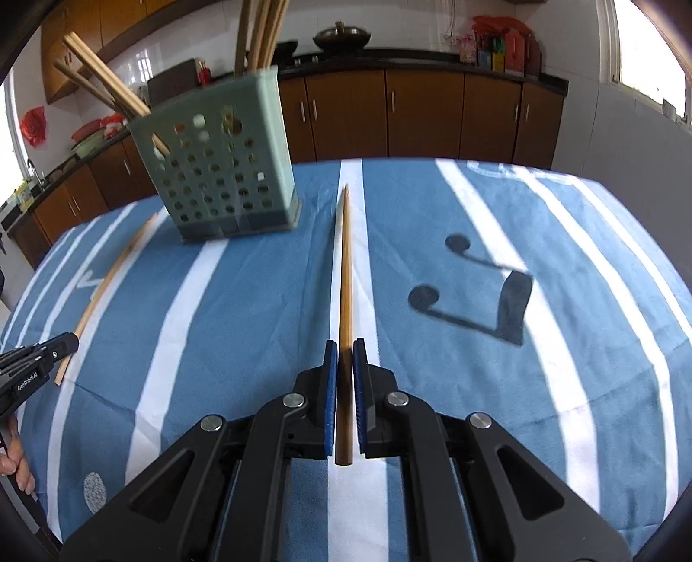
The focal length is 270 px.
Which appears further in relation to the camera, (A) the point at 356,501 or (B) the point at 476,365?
(B) the point at 476,365

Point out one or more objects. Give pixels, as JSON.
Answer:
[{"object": "darker bamboo chopstick", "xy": [345, 268]}]

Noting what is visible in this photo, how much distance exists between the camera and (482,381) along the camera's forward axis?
128 millimetres

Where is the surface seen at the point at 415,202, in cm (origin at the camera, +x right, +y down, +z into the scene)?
(7.1, -7.9, 25.8)

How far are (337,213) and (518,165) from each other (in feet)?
5.423

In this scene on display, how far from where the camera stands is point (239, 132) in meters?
0.166

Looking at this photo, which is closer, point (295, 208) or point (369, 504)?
point (369, 504)

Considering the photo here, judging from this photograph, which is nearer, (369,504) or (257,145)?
(369,504)

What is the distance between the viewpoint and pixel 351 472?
0.341 ft

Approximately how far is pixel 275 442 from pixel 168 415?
11.9 centimetres

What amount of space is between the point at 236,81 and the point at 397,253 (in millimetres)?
178

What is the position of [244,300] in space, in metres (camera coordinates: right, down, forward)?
(-0.074, 0.014, 0.184)

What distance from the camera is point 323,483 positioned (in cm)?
10.1

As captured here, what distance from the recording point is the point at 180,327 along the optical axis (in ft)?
0.559

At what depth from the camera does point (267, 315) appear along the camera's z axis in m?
0.174

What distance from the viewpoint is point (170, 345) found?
160mm

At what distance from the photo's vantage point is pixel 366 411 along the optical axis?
0.251ft

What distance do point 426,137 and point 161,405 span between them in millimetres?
1481
